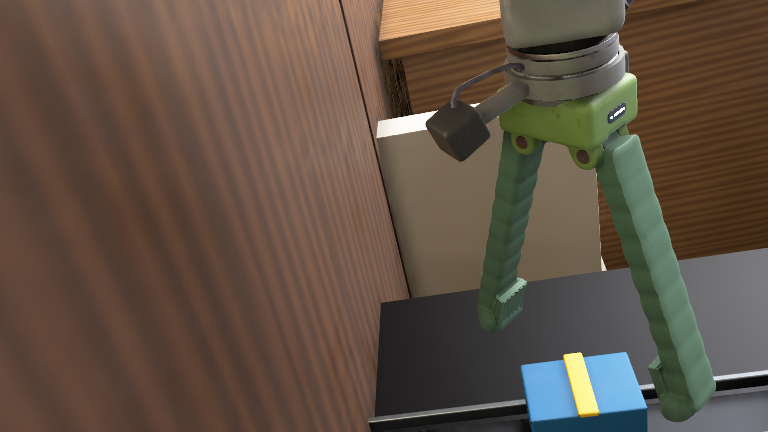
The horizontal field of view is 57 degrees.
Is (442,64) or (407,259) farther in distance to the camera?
(442,64)

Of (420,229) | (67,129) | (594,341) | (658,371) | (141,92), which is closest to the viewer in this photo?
(67,129)

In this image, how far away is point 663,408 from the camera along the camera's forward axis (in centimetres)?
47.1

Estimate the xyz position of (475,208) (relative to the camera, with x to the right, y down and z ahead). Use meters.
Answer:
(0.141, -0.012, 1.086)

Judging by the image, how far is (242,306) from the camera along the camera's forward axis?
0.373 m

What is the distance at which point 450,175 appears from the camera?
1.056 meters

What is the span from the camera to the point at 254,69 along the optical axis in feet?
1.524

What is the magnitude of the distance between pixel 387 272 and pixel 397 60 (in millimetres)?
816

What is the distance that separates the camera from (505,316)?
0.574m

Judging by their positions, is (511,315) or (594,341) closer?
(511,315)

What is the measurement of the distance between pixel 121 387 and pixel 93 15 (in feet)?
0.452

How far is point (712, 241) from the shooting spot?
1.389 meters

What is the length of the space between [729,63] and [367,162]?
70.3 cm

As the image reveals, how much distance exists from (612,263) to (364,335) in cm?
87.3

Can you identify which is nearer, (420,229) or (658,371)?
(658,371)

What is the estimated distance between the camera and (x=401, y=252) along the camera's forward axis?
1.110 m

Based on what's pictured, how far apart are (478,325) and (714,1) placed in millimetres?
743

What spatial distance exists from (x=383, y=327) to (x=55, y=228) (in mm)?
592

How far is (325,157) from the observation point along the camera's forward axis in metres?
0.646

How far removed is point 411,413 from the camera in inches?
25.49

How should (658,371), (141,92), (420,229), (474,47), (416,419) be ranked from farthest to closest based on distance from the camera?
(474,47)
(420,229)
(416,419)
(658,371)
(141,92)

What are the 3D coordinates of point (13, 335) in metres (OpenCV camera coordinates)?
(-0.102, 0.033, 0.194)

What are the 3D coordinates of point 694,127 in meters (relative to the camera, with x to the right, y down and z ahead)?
(0.556, -0.159, 1.261)
